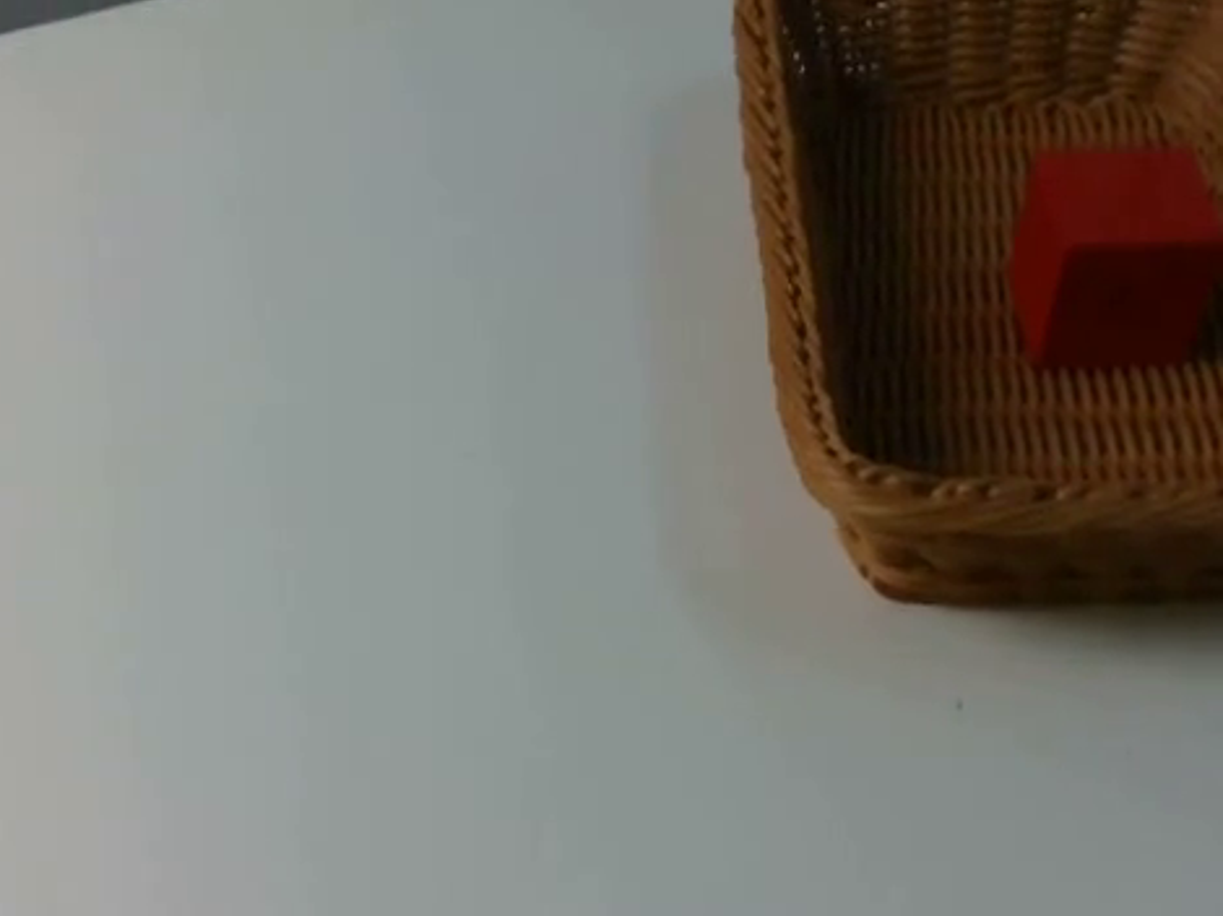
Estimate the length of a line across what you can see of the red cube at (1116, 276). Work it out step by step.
True size ≈ 6.8 cm
Edge pixels: (1116, 152), (1116, 365)
Size in the image = 365 - 152 = 213 px
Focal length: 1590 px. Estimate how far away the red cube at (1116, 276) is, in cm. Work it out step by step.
Distance = focal length × true size / size in the image = 1590 × 6.8 / 213 = 50.8 cm
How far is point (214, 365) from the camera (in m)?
0.58
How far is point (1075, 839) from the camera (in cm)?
43.7
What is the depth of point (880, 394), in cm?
53.5
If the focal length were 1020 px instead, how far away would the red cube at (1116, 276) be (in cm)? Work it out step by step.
Distance = focal length × true size / size in the image = 1020 × 6.8 / 213 = 32.6 cm
